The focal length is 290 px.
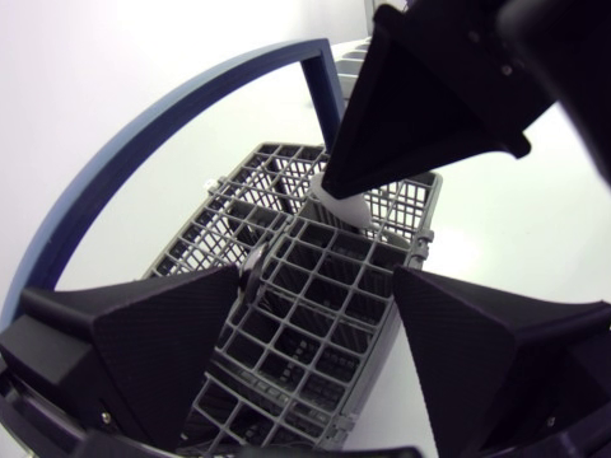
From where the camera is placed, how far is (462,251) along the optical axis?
25.6 centimetres

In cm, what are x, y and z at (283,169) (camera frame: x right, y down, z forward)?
(-1.6, -4.2, 20.2)

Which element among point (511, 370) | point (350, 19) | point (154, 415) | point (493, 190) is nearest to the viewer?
point (511, 370)

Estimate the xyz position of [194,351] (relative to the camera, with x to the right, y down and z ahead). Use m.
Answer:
(-0.036, 0.039, 0.081)

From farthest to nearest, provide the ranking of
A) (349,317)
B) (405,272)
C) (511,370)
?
(349,317)
(405,272)
(511,370)

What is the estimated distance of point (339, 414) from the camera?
9.7cm

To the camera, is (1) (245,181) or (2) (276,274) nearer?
(2) (276,274)

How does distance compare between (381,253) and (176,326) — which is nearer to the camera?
(176,326)

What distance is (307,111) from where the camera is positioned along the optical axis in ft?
1.629

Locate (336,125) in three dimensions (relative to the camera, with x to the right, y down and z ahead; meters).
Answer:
(0.019, -0.064, 0.171)

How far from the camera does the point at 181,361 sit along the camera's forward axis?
0.073 meters

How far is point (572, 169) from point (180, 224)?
0.569m

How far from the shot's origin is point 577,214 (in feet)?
0.771

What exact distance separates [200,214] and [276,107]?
1.368ft

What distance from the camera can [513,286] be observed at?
217 millimetres

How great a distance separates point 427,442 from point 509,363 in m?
0.196

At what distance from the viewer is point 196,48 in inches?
22.27

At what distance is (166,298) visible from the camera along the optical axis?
0.225 ft

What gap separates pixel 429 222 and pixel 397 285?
0.199 feet

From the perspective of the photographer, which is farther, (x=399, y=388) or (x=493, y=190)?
(x=493, y=190)

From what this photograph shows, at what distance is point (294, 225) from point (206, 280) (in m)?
0.080

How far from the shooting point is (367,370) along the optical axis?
10.9 cm

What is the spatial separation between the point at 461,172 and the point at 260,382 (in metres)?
0.331
